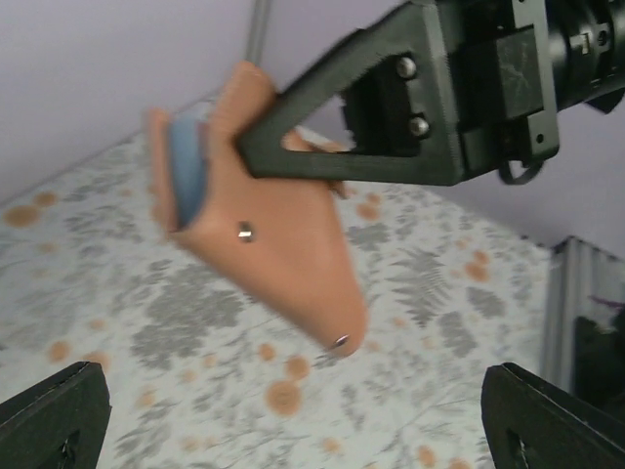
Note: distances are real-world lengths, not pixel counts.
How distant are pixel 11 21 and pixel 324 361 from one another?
510mm

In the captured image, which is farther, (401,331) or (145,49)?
(145,49)

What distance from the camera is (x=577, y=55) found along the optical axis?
16.7cm

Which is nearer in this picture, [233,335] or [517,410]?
[517,410]

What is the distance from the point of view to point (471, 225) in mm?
767

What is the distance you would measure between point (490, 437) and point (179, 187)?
10.5 centimetres

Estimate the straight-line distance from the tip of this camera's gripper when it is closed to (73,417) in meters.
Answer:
0.046

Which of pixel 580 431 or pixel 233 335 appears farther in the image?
pixel 233 335

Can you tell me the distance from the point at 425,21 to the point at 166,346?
1.384 ft

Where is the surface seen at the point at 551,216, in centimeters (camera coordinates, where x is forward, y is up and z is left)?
(81.5, 3.4, -44.6)

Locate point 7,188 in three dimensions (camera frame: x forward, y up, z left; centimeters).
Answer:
(52.5, 6.1, 40.0)

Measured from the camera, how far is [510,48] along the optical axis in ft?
0.460

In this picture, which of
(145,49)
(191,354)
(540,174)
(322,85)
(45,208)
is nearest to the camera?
(322,85)

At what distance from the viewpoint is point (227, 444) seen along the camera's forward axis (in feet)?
1.338

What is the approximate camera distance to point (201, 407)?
0.425 metres

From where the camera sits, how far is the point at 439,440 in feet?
1.548

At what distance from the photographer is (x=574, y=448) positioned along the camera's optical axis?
2.64 inches

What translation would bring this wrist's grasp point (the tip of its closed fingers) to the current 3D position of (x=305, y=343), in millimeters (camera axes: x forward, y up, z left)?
(415, -97, 6)

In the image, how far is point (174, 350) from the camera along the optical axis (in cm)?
45.8

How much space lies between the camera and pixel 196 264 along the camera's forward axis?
547 mm

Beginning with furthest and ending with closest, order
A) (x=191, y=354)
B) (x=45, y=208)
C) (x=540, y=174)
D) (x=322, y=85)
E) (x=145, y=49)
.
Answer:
(x=540, y=174), (x=145, y=49), (x=45, y=208), (x=191, y=354), (x=322, y=85)

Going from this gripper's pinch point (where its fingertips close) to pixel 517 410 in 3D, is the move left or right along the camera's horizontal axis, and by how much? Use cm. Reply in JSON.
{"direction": "right", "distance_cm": 4.3}

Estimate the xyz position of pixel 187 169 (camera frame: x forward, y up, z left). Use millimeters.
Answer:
(131, 20, 39)

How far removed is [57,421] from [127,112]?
2.218 ft

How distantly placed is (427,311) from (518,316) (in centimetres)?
15.1

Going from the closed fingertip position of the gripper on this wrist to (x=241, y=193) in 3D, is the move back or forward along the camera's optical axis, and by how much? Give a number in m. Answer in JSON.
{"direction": "forward", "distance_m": 0.041}

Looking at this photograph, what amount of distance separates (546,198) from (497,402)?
81.7 cm
